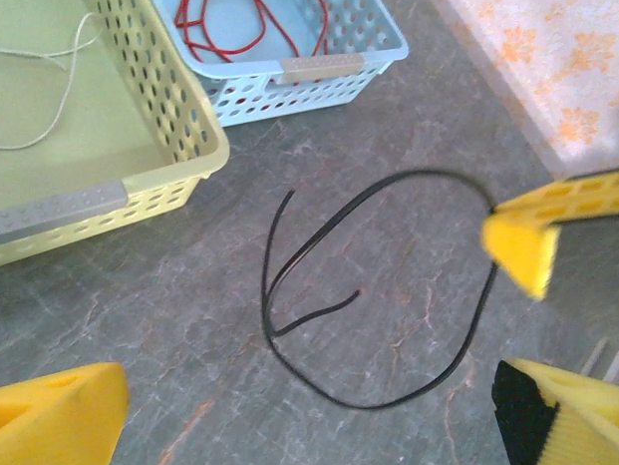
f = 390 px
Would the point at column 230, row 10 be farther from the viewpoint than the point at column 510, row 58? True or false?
false
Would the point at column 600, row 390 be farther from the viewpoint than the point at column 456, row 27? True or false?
false
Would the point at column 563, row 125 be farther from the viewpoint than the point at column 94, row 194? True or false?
true
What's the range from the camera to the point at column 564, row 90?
~550 mm
